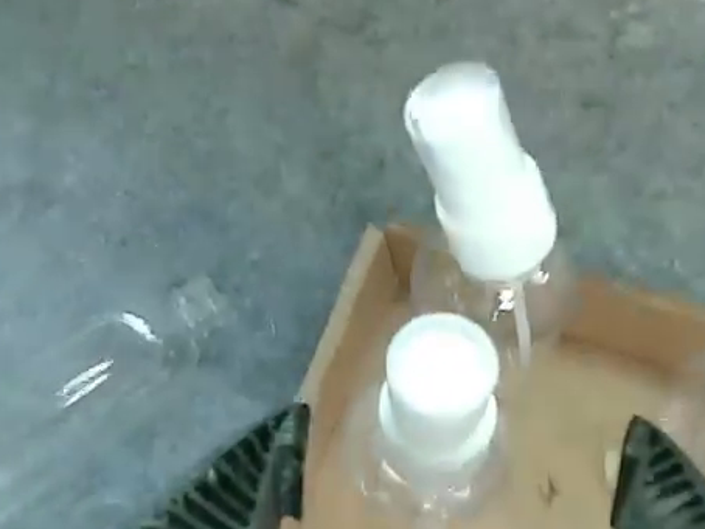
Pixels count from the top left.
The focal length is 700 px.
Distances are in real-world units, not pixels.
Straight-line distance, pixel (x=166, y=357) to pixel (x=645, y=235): 18.9 cm.
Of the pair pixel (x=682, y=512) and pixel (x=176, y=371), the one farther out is pixel (x=176, y=371).
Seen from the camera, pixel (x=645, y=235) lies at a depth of 26.8 cm.
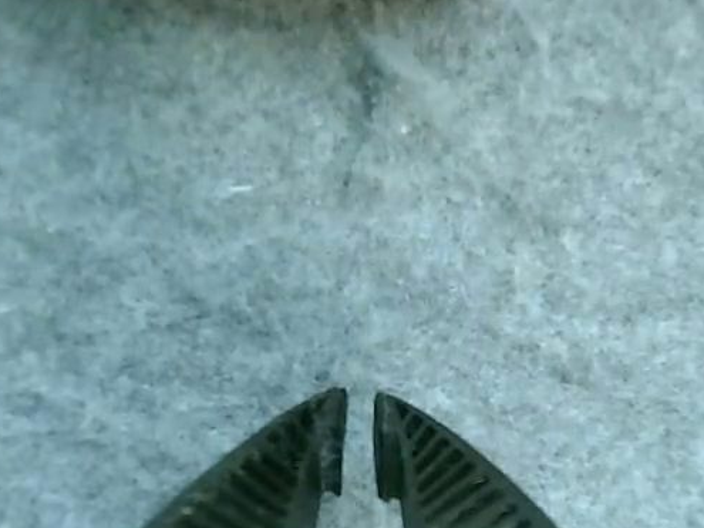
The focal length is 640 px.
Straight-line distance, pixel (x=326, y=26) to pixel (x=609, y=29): 6.5 cm.
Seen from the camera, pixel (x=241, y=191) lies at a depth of 14.1 cm.
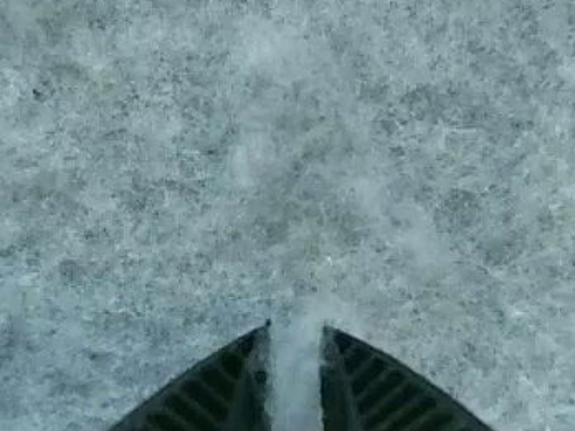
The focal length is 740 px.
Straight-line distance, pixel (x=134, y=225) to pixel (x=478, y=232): 6.4 cm.
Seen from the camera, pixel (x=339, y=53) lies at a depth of 14.0 cm.
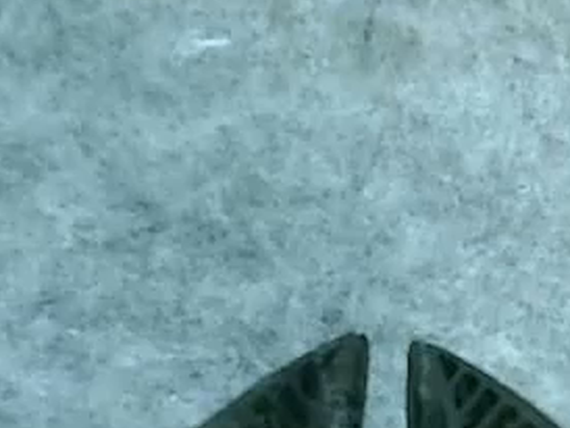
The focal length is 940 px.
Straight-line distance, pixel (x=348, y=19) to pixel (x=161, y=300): 4.9 cm.
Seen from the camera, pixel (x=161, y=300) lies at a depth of 13.8 cm.
